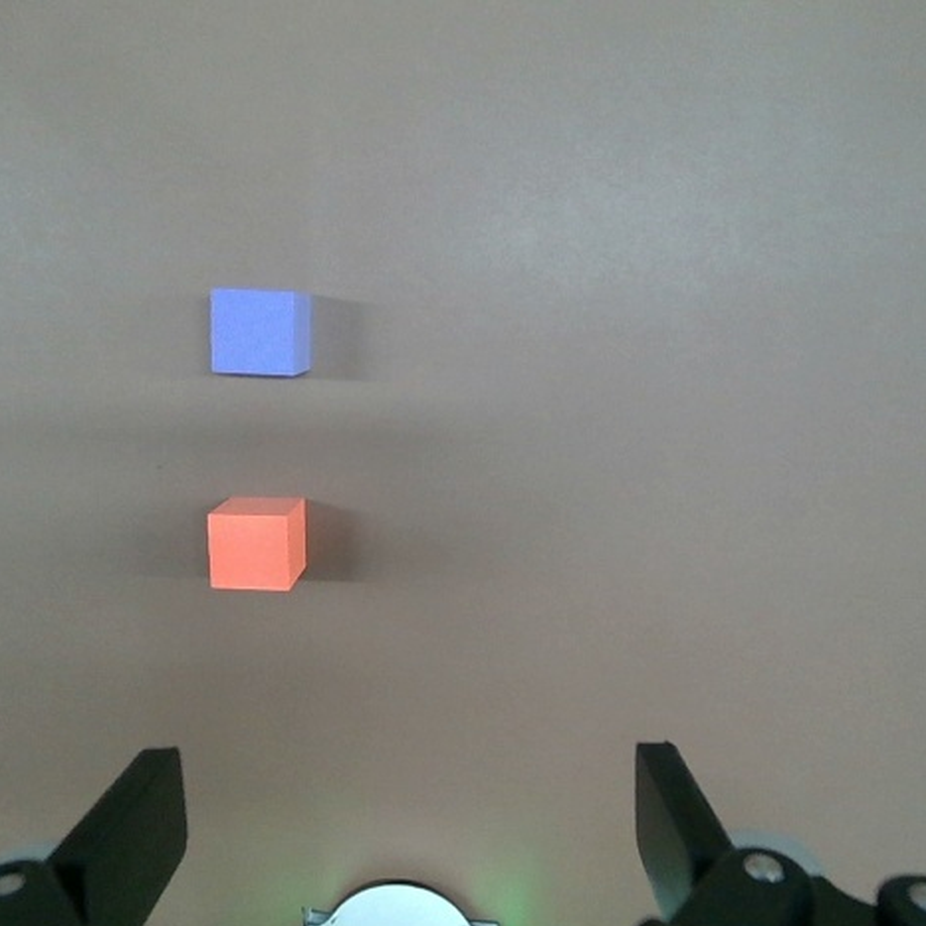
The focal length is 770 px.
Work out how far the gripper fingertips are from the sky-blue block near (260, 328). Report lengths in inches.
17.5 inches.
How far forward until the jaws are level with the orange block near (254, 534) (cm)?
42.3 centimeters.
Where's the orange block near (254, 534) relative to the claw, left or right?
Left.
